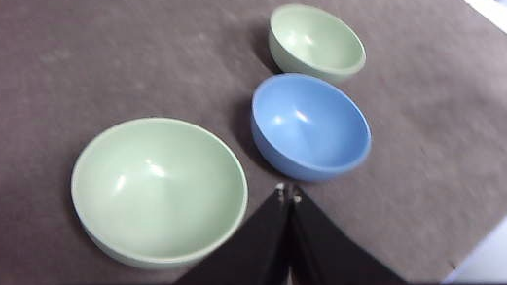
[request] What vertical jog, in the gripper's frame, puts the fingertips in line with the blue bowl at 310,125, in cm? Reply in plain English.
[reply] In gripper coordinates, the vertical correction needed to align with the blue bowl at 310,125 is 13.5 centimeters down.
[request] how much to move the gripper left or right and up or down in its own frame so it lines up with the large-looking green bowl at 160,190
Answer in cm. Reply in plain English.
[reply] To line the gripper up with the large-looking green bowl at 160,190 in its own frame, it should move 11.8 centimeters to the left and 14.1 centimeters down.
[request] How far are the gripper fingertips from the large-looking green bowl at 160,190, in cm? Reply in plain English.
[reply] Measured from the fingertips, the large-looking green bowl at 160,190 is 30.4 centimeters away.
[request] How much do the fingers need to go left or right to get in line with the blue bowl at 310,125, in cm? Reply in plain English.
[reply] The side-to-side move that centers the gripper on the blue bowl at 310,125 is 2.8 centimeters to the right.
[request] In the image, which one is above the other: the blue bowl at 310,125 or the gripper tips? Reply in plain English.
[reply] The blue bowl at 310,125 appears above the gripper tips in the image.
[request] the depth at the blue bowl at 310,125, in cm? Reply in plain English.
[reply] The camera sees the blue bowl at 310,125 at a depth of 54.1 centimeters.
